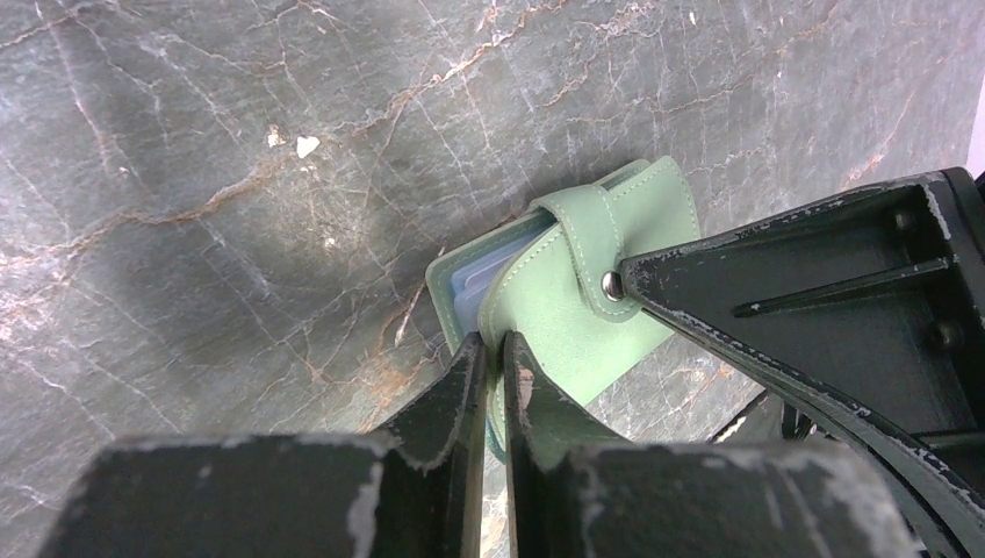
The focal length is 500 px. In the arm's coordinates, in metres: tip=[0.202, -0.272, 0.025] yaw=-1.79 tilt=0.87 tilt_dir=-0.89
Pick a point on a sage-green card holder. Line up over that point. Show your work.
Sage-green card holder: pixel (610, 220)
Spot straight below the gripper: (458, 326)
Gap right in the picture ~ 0.044 m
Gap up in the picture ~ 0.033 m
Picture right, in the arm's axes = (cos(yaw), sin(yaw)) = (cos(-1.79), sin(-1.79)) = (-0.217, -0.976)
Picture up, in the arm's axes = (-sin(yaw), cos(yaw)) = (0.976, -0.217)
Move = gap right * picture right + gap up * picture up = 0.044 * (-0.217, -0.976) + 0.033 * (0.976, -0.217) = (0.023, -0.050) m
Goal = tip + move = (0.202, -0.272) + (0.023, -0.050) = (0.225, -0.322) m
Length of the move = sqrt(0.023**2 + (-0.050)**2) = 0.055 m
Lined up to begin with (within 0.02 m)? 0.055 >= 0.02, so no
